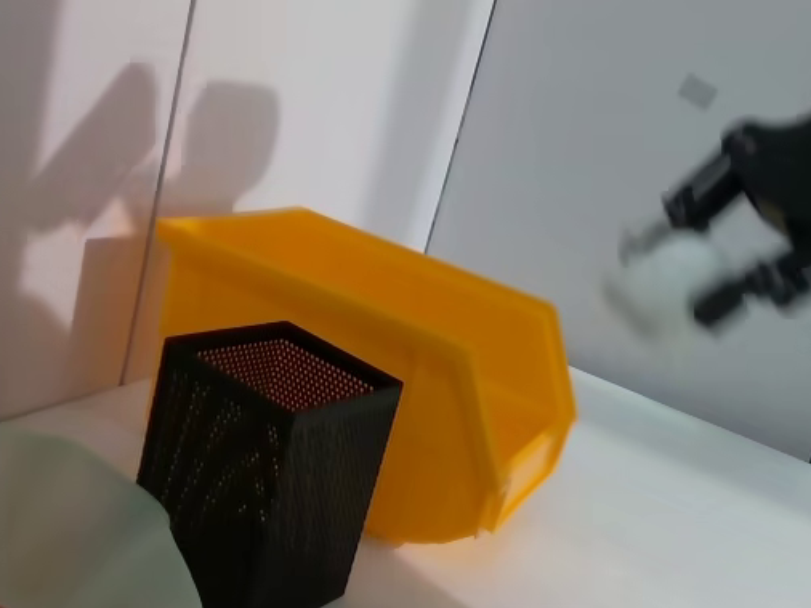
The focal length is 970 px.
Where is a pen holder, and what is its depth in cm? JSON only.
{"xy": [270, 421], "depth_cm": 36.7}
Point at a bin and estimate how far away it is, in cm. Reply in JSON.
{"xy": [249, 257], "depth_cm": 48.4}
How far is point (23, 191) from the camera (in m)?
0.467
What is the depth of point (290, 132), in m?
0.650
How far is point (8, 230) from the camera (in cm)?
46.7
